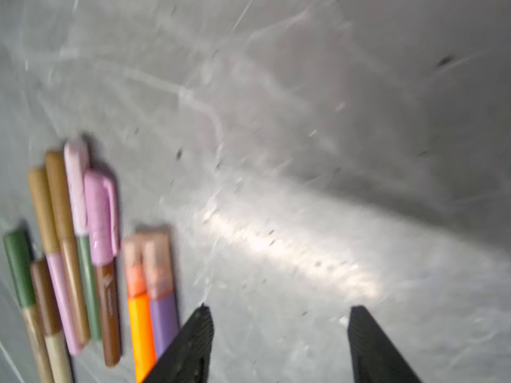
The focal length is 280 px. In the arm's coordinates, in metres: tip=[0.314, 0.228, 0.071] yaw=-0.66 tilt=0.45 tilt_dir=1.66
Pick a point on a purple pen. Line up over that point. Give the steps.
Purple pen: pixel (163, 321)
Spot straight below the gripper: (308, 246)
Gap right in the image ≈ -0.091 m
Gap up in the image ≈ -0.056 m
Image right, in the arm's axes = (cos(yaw), sin(yaw)) = (cos(-0.66), sin(-0.66)) = (0.790, -0.613)
Image up, in the arm's axes = (-sin(yaw), cos(yaw)) = (0.613, 0.790)
Move = gap right × image right + gap up × image up = -0.091 × (0.790, -0.613) + (-0.056) × (0.613, 0.790) = (-0.106, 0.012) m
Goal = tip + move = (0.314, 0.228) + (-0.106, 0.012) = (0.208, 0.240) m
Length of the move = √((-0.106)² + 0.012²) = 0.107 m
Lined up before moving (within 0.02 m)? 0.107 ≥ 0.02, so no
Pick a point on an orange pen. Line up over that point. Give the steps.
Orange pen: pixel (139, 334)
Spot straight below the gripper: (308, 246)
Gap right in the image ≈ -0.110 m
Gap up in the image ≈ -0.067 m
Image right, in the arm's axes = (cos(yaw), sin(yaw)) = (cos(-0.66), sin(-0.66)) = (0.790, -0.613)
Image up, in the arm's axes = (-sin(yaw), cos(yaw)) = (0.613, 0.790)
Move = gap right × image right + gap up × image up = -0.110 × (0.790, -0.613) + (-0.067) × (0.613, 0.790) = (-0.128, 0.014) m
Goal = tip + move = (0.314, 0.228) + (-0.128, 0.014) = (0.186, 0.242) m
Length of the move = √((-0.128)² + 0.014²) = 0.129 m
Lined up before moving (within 0.02 m)? 0.129 ≥ 0.02, so no
